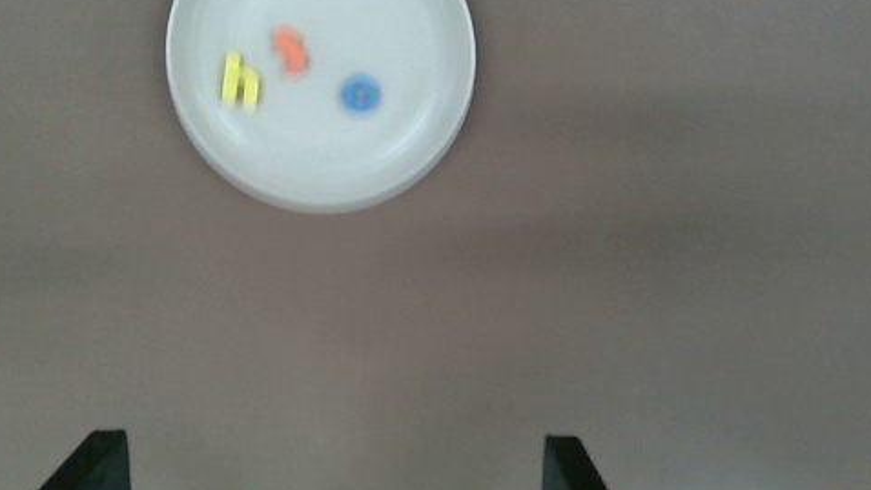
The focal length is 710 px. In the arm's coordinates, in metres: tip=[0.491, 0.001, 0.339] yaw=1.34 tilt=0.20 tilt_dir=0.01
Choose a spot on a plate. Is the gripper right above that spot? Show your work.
Plate: at (403, 146)
Spot straight below the gripper: (343, 128)
Offset right in the picture ≈ 0.042 m
Offset up in the picture ≈ -0.012 m
Picture right, in the arm's axes = (cos(yaw), sin(yaw)) = (cos(1.34), sin(1.34)) = (0.229, 0.973)
Picture up, in the arm's axes = (-sin(yaw), cos(yaw)) = (-0.973, 0.229)
Move = offset right × picture right + offset up × picture up = 0.042 × (0.229, 0.973) + (-0.012) × (-0.973, 0.229) = (0.021, 0.038) m
Goal = tip + move = (0.491, 0.001) + (0.021, 0.038) = (0.512, 0.039) m
Length of the move = √(0.021² + 0.038²) = 0.043 m
Lined up (within 0.02 m)? 0.043 ≥ 0.02, so no
